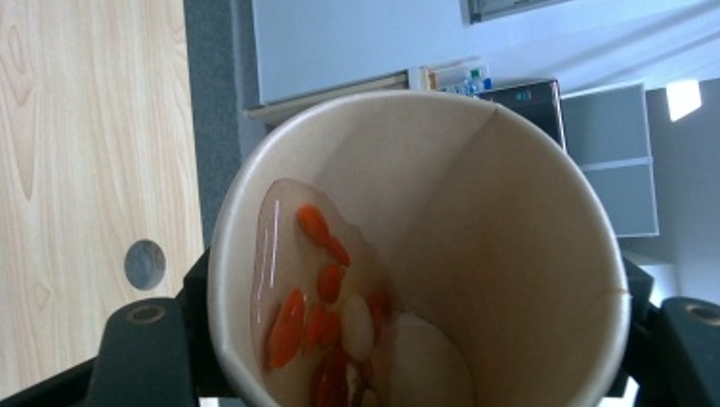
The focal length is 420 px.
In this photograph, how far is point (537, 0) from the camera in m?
1.287

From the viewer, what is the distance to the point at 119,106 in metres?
0.397

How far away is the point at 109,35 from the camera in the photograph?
39.6cm

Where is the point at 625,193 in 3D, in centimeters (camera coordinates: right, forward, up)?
(118.0, 182.8, 4.2)

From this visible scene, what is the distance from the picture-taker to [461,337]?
5.54 inches

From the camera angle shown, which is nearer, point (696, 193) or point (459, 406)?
point (459, 406)

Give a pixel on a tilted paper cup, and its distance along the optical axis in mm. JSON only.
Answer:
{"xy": [417, 264], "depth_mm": 140}

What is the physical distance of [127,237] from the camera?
38.7 centimetres

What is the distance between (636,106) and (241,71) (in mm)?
1696

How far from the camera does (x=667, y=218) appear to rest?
2.184m

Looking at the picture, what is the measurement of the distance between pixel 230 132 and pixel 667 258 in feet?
7.579

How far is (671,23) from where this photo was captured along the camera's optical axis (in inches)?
49.84

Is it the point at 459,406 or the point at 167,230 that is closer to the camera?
the point at 459,406

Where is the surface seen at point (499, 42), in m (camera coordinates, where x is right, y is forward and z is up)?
(0.452, 1.340, 0.520)

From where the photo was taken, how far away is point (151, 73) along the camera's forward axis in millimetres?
439

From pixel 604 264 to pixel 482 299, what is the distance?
0.051 metres

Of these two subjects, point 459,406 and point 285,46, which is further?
point 285,46

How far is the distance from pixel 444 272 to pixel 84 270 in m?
0.333
